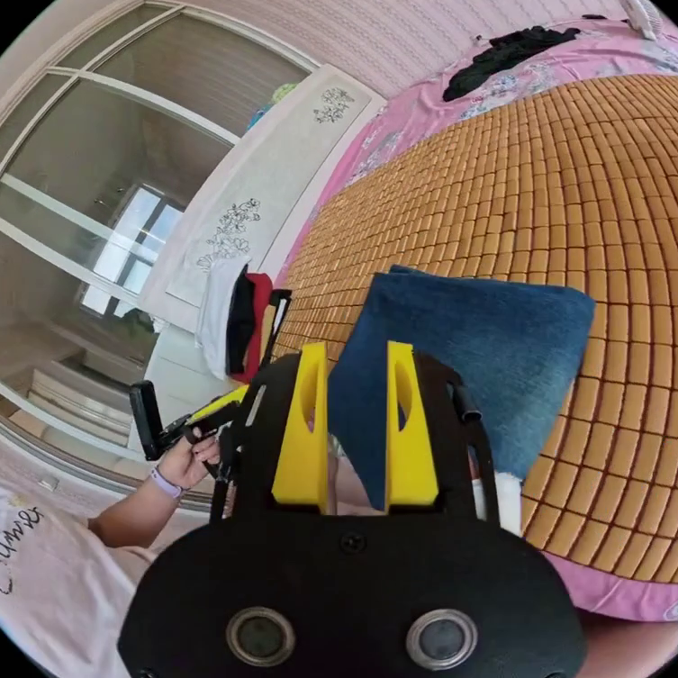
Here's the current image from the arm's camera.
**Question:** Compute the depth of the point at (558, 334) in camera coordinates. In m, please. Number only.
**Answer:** 0.168

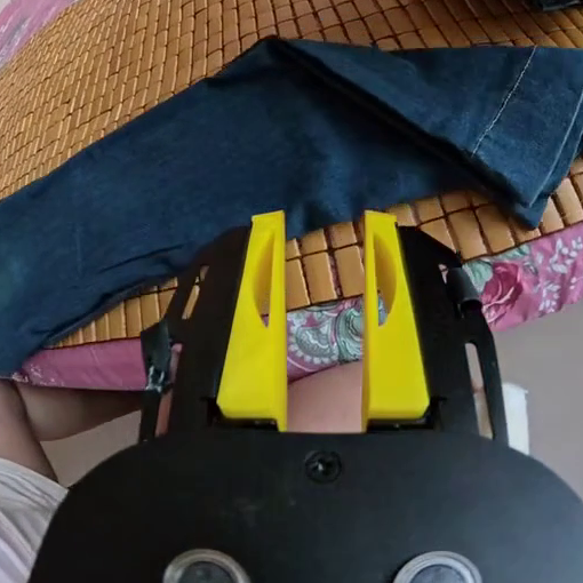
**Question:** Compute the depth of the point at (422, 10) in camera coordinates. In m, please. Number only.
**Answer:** 0.237

